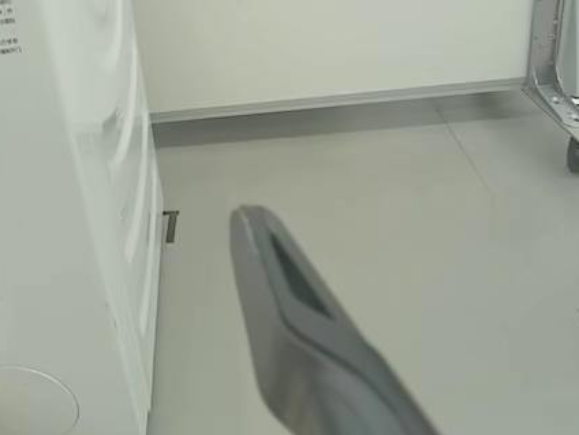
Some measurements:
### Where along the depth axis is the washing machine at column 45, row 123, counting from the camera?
0.459 metres.

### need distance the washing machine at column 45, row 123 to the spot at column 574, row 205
0.812 metres.

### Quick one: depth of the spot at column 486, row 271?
0.950 metres.

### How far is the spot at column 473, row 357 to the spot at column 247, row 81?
0.583 metres.

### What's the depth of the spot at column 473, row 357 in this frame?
0.822 metres.

